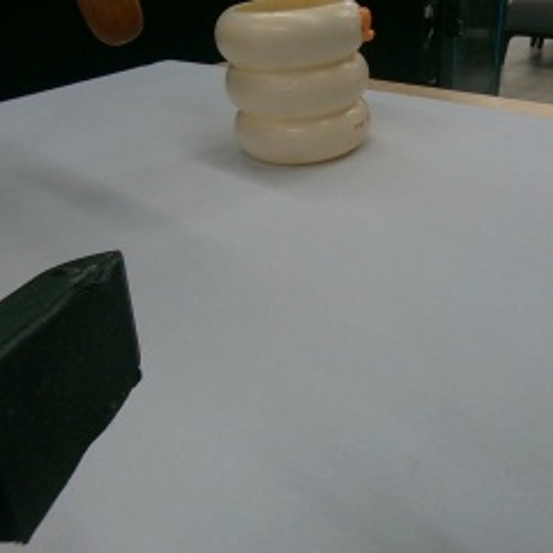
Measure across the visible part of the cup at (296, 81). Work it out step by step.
Real size ≈ 9.7 cm
Opposite edges: (226, 81), (367, 81)
Size in pixels = 367 − 226 = 141 px
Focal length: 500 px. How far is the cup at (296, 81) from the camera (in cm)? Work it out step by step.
Distance = focal length × real size / size in pixels = 500 × 9.7 / 141 = 34.4 cm
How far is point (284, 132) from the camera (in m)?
0.345
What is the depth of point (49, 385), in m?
0.066
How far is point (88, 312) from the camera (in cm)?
7.5
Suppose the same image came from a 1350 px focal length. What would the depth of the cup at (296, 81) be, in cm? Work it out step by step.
Distance = focal length × real size / size in pixels = 1350 × 9.7 / 141 = 92.9 cm
